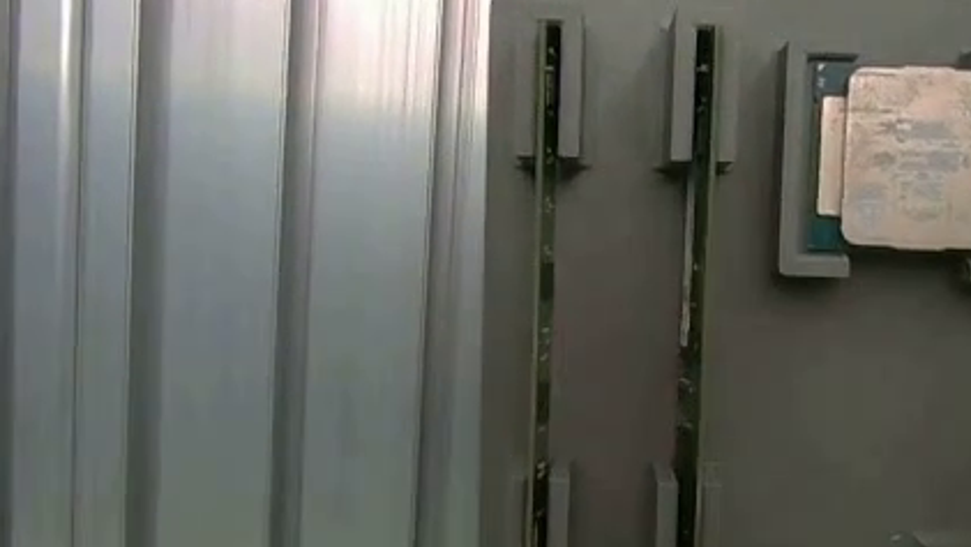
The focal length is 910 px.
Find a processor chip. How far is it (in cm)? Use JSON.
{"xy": [926, 181], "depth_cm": 21.8}
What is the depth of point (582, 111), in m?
0.215
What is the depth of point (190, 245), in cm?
23.9
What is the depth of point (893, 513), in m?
0.237
